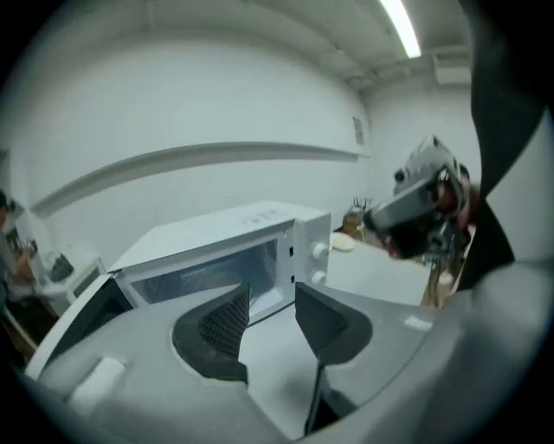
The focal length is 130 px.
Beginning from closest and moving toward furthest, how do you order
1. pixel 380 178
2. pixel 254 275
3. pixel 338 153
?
1. pixel 254 275
2. pixel 338 153
3. pixel 380 178

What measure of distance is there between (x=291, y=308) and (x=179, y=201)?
4.073 feet

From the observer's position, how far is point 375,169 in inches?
103.30

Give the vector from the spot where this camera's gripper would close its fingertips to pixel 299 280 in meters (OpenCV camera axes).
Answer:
(0.052, 0.093, 0.193)

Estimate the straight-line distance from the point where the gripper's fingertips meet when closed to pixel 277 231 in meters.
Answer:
0.14

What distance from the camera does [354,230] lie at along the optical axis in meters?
2.26

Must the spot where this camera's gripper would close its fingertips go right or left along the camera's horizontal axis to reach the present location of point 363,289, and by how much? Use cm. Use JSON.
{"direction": "right", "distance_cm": 27.5}

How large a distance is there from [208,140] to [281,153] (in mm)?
842

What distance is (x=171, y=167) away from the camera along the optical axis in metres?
0.94

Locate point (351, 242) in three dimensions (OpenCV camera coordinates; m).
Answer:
(0.376, 0.106, 0.594)

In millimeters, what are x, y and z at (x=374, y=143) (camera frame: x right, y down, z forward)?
(2370, -1860, 2423)

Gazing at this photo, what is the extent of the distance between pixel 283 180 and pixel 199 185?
3.088 ft

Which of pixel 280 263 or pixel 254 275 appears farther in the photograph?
pixel 254 275

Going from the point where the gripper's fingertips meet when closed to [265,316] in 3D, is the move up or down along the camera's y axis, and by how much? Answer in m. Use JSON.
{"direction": "down", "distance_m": 0.188}

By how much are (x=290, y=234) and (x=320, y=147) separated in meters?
1.87

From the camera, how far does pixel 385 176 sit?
246.7 centimetres

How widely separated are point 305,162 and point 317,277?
169.5 centimetres

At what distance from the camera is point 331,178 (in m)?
2.02

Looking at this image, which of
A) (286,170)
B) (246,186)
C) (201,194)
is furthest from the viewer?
(286,170)

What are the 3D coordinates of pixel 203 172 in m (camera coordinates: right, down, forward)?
(-0.670, -0.458, 1.095)

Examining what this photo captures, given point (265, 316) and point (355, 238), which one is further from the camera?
point (355, 238)

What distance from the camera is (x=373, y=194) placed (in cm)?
284.2

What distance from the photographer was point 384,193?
259.4 cm

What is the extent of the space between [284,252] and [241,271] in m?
0.22

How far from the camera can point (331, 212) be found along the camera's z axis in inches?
87.30

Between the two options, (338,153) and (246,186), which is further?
(338,153)

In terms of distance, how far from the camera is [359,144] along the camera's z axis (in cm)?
219.7
